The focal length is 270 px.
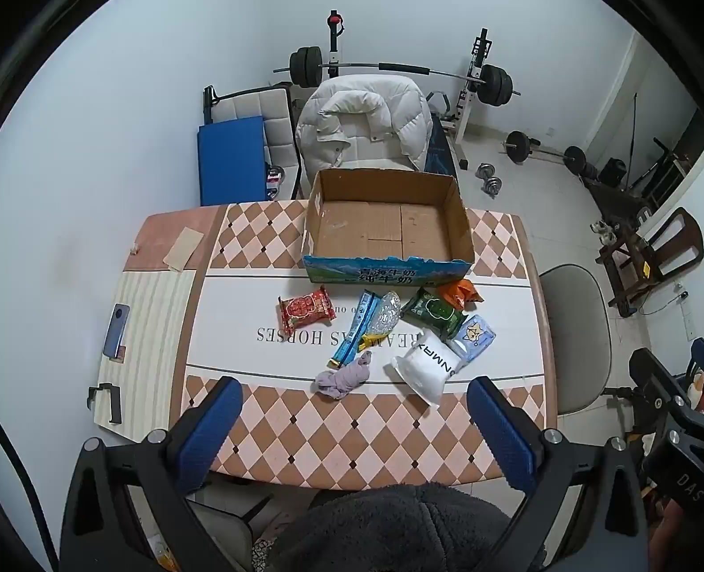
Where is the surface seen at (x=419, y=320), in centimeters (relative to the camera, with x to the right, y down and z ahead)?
(12.8, 6.4, 49.9)

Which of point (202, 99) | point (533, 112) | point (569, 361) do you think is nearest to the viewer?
point (569, 361)

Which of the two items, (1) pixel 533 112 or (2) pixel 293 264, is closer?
(2) pixel 293 264

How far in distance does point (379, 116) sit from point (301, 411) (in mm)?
1034

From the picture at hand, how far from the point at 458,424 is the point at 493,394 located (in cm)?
41.7

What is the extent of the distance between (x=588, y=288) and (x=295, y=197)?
105.4 centimetres

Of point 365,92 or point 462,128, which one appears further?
point 462,128

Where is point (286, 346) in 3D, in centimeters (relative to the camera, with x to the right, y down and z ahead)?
(-12.4, 11.3, 49.4)

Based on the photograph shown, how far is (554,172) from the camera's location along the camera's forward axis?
1.757 m

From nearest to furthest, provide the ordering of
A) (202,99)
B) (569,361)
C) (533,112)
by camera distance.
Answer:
1. (569,361)
2. (202,99)
3. (533,112)

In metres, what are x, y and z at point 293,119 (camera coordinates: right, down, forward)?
(-0.251, -0.718, 0.992)

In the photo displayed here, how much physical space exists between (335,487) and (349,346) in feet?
0.856

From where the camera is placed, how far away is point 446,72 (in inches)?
49.94

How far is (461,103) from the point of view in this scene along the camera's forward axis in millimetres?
1497

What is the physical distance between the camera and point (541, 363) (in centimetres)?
46.1

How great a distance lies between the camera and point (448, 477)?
0.377 m

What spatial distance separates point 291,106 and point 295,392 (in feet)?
3.466

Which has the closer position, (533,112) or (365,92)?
(365,92)

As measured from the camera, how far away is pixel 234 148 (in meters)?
0.902

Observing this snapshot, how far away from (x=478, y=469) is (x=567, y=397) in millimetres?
256

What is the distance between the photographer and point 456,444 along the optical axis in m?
0.405

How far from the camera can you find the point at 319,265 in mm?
486

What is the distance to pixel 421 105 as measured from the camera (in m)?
0.892
